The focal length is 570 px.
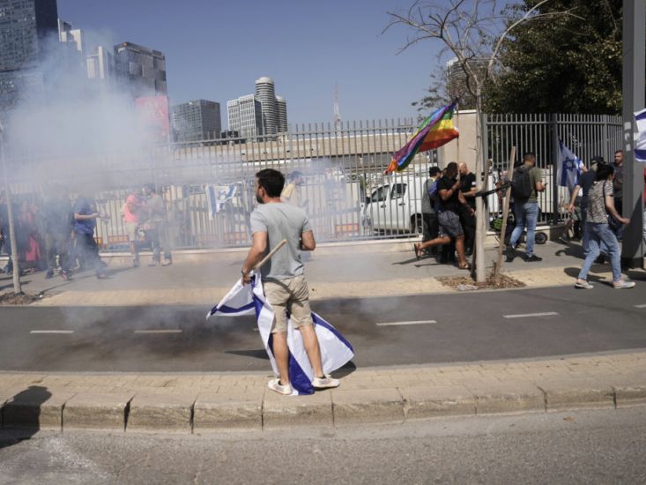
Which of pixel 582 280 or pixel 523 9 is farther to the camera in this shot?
pixel 523 9

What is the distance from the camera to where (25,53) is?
7969mm

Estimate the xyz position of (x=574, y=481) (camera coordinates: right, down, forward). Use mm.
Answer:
(1383, 1313, 3158)

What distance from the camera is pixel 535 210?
10047 millimetres

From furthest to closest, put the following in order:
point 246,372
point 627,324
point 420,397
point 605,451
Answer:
1. point 627,324
2. point 246,372
3. point 420,397
4. point 605,451

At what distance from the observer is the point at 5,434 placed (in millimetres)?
4100

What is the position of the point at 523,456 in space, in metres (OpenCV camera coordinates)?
(1.22, 1.30, 3.48)

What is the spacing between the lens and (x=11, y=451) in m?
3.79

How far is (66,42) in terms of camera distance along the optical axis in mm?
7932

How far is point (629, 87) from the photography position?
8792 mm

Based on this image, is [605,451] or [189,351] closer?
[605,451]

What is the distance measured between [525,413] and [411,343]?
5.62 ft

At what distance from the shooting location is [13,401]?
14.0ft

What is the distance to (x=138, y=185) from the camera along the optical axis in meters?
11.7

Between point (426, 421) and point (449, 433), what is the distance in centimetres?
25

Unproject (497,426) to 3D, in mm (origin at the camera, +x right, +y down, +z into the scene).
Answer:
(1204, 1269, 3944)

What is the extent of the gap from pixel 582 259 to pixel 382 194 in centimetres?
406

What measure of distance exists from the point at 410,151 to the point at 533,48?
11.3 meters

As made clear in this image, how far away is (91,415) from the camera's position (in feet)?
13.6

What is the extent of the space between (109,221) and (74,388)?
27.3ft

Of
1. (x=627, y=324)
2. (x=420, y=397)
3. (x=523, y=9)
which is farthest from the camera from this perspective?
(x=523, y=9)

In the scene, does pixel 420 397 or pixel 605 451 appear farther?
pixel 420 397

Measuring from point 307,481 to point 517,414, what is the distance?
5.72 ft
